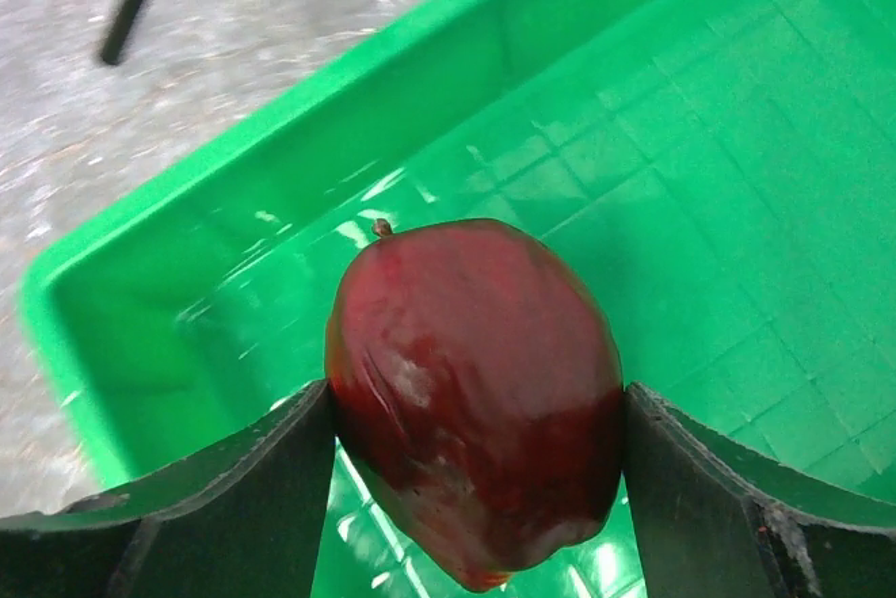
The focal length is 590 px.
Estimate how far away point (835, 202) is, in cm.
22.3
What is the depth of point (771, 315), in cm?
21.9
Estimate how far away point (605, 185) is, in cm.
23.2
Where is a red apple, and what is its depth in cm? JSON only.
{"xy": [473, 358], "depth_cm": 11.9}
